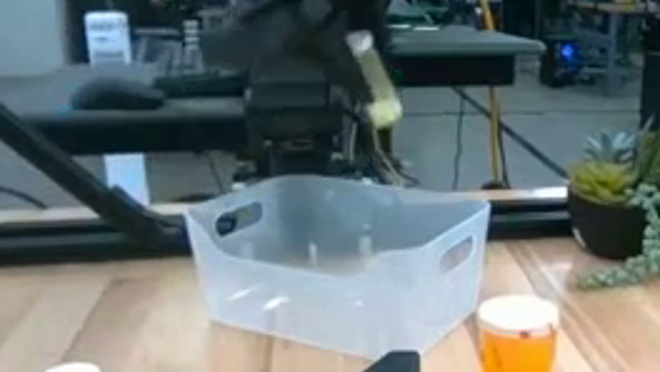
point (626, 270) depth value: 65 cm
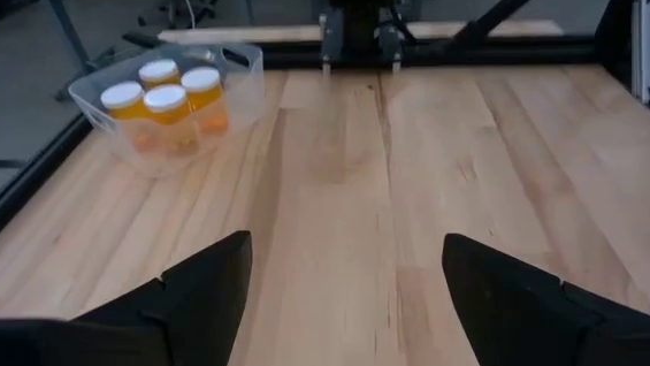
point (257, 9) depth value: 317 cm
